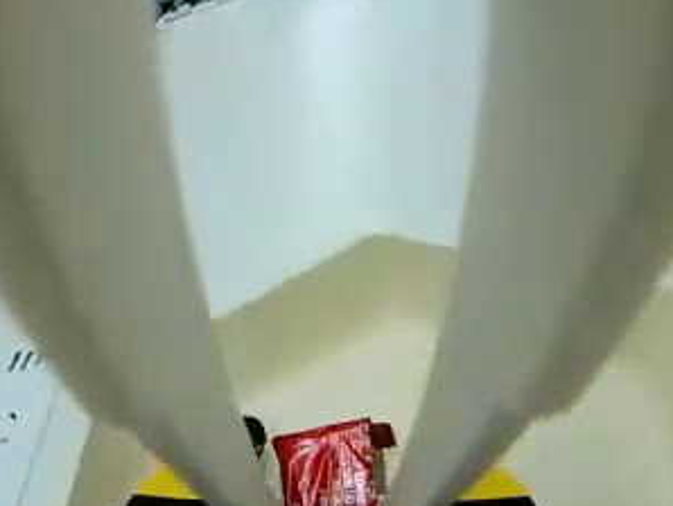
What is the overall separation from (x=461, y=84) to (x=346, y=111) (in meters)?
0.093

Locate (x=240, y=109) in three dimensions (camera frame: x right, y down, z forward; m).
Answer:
(-0.082, -0.122, 0.389)

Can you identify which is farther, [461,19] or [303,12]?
[303,12]

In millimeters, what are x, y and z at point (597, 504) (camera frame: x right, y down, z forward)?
(73, 71, 106)

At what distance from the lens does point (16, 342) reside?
8.46 inches

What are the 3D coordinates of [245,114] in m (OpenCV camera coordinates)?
(-0.076, -0.115, 0.380)

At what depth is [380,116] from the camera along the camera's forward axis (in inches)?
12.73

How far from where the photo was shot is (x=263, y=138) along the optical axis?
0.332 meters

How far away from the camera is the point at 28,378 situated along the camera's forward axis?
0.193 metres

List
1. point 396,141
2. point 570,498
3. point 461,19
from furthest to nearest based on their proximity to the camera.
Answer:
point 461,19 → point 396,141 → point 570,498

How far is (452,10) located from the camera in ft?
1.736

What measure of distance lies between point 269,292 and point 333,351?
30 millimetres

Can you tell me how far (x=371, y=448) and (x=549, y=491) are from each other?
54 millimetres

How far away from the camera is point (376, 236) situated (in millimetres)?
169

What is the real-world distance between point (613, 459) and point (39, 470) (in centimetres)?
20.6

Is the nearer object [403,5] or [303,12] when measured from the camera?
[403,5]

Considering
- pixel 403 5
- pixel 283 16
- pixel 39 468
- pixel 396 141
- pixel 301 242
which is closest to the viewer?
pixel 39 468

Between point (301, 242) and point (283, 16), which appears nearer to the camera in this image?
point (301, 242)

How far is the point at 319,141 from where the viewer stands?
31.2 centimetres

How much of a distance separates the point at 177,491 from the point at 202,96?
0.428 meters

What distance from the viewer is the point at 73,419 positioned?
0.559ft

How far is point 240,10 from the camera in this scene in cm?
83.5

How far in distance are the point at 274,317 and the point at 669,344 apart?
0.439 ft
